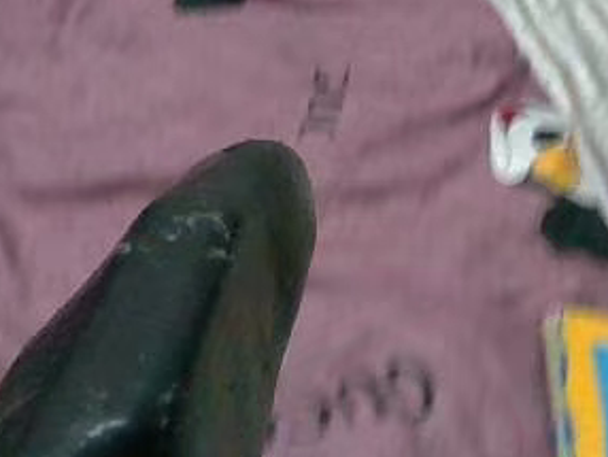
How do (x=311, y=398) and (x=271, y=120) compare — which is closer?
(x=311, y=398)

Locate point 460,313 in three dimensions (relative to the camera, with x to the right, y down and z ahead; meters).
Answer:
(0.074, 0.040, 0.411)

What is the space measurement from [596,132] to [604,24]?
147mm

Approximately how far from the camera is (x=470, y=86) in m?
0.56

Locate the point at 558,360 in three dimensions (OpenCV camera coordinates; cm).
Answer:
(11.9, 6.2, 40.3)

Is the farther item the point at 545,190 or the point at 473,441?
the point at 545,190

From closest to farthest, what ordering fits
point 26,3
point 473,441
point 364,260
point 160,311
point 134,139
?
point 160,311
point 473,441
point 364,260
point 134,139
point 26,3

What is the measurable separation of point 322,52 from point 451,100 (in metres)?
0.10

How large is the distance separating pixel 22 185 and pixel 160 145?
0.07 meters

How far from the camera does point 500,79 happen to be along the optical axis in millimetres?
569

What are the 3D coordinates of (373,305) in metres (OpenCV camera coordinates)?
(0.033, 0.035, 0.410)

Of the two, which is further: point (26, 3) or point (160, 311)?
point (26, 3)

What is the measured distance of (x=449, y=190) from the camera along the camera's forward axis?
19.32 inches

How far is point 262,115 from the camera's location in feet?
1.75

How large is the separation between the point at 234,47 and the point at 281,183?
512 mm

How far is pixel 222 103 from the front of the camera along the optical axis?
0.55 metres

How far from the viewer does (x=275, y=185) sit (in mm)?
91

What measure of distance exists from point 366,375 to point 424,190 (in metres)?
0.15

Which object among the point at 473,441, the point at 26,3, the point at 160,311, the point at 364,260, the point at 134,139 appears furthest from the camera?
the point at 26,3

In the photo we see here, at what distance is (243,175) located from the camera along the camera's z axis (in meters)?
0.09

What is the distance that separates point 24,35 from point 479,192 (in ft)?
1.06

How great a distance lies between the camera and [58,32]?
60.3 centimetres

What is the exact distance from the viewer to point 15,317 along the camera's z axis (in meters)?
0.42
